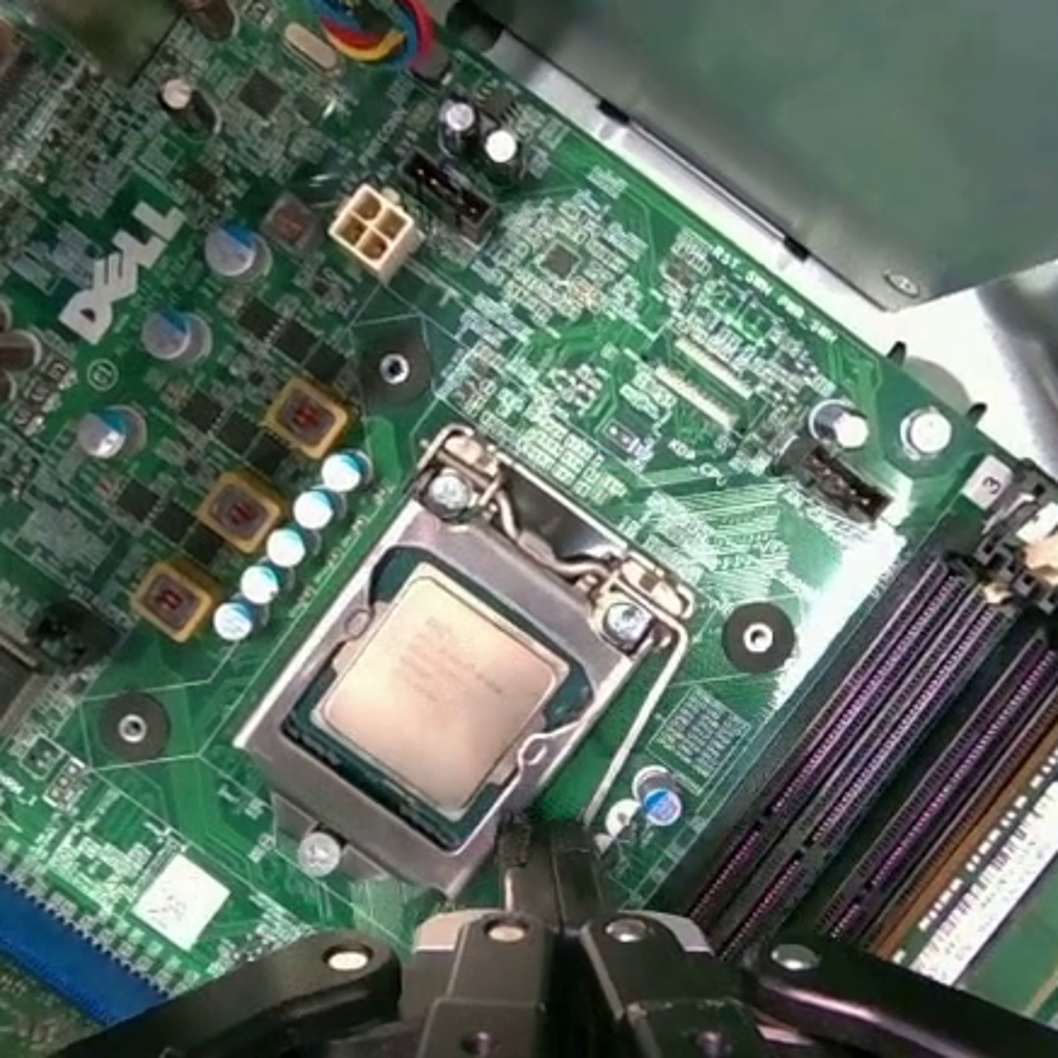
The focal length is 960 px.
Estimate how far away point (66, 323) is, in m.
0.160
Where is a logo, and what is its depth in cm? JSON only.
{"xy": [115, 282], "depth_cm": 16.0}
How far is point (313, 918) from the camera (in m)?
0.164
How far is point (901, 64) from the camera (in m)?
0.103
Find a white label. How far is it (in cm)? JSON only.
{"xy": [185, 899], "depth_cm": 16.4}
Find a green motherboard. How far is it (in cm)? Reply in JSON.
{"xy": [594, 337], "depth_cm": 16.0}
